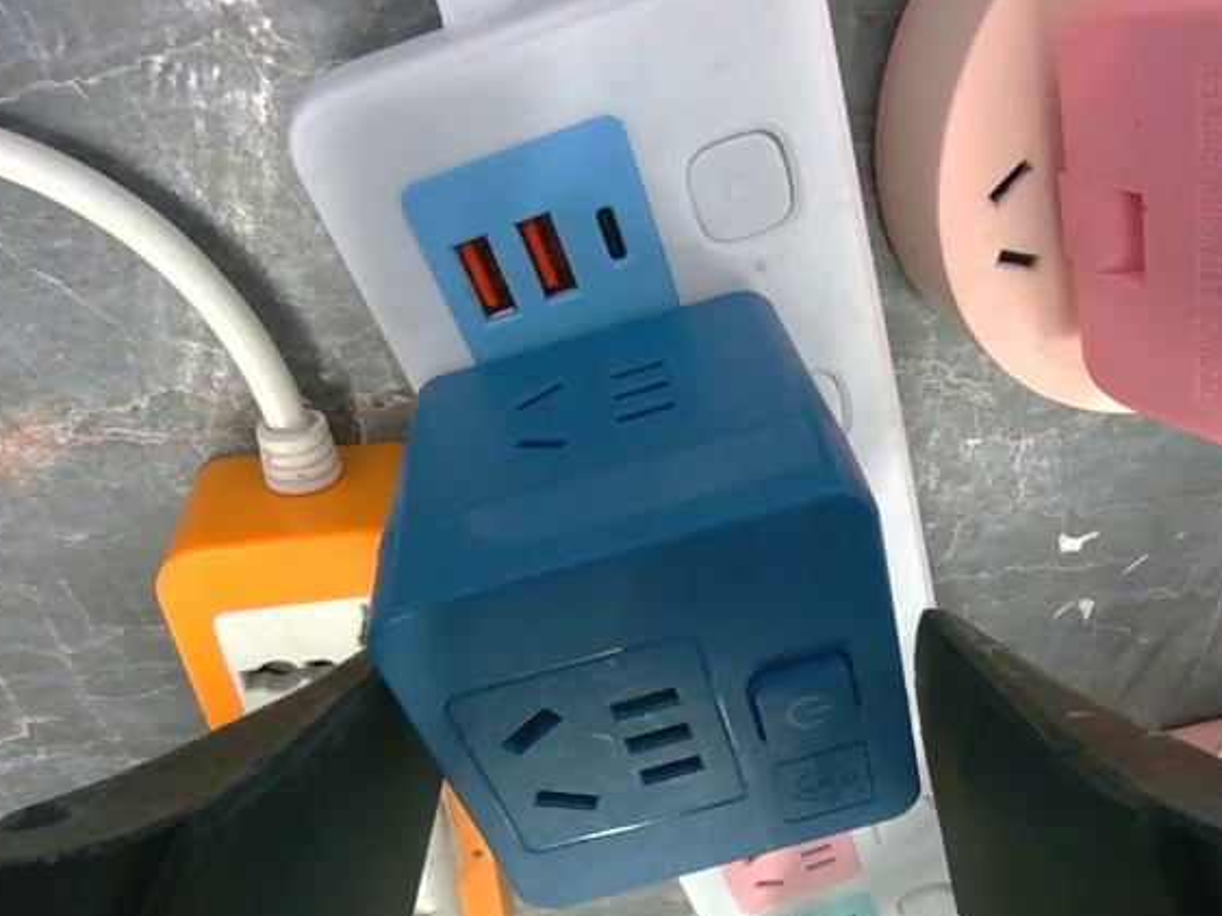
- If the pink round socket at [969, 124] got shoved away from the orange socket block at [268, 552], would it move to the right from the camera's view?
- Yes.
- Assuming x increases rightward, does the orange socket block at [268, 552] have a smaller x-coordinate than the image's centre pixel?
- Yes.
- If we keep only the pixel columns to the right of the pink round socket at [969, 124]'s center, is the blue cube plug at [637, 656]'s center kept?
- No.
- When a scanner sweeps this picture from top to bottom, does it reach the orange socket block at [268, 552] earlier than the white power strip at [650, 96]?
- No.
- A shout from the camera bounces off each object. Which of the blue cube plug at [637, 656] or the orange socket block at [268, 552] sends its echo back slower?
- The orange socket block.
